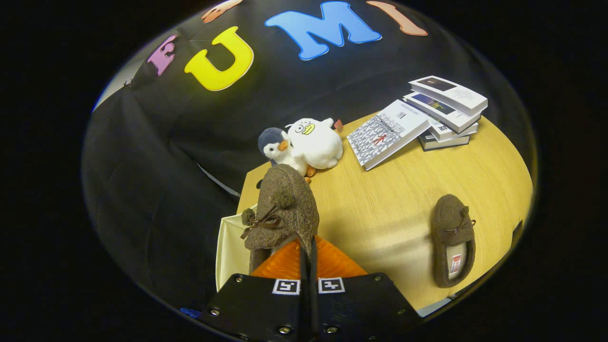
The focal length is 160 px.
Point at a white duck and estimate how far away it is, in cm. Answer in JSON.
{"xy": [316, 142], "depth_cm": 44.7}
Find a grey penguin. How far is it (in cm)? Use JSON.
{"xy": [274, 147], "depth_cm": 42.9}
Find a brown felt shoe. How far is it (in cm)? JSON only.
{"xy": [284, 209], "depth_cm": 14.7}
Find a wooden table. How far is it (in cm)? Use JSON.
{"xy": [380, 209], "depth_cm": 34.5}
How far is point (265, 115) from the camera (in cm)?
59.2
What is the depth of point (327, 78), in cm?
45.2
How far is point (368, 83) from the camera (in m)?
0.450
